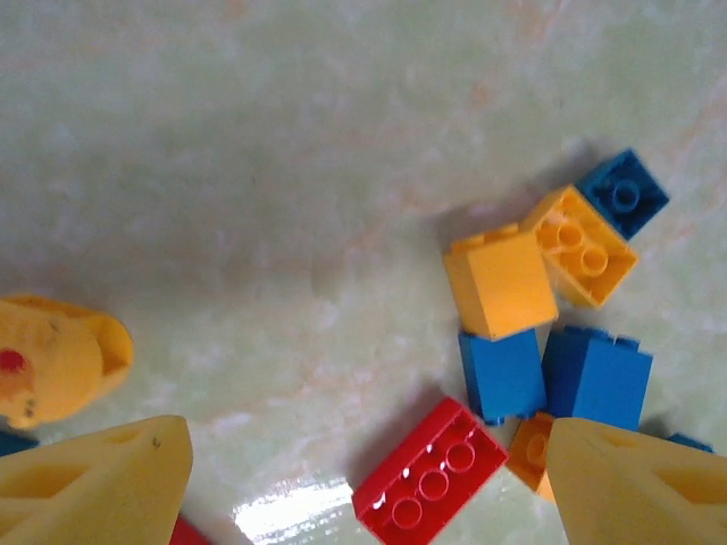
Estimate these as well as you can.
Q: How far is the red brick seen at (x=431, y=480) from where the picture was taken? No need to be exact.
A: 19 centimetres
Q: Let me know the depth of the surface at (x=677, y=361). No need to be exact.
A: 23 centimetres
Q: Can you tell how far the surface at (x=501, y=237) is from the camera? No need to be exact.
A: 19 centimetres
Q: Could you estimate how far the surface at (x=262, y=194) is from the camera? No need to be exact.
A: 20 centimetres
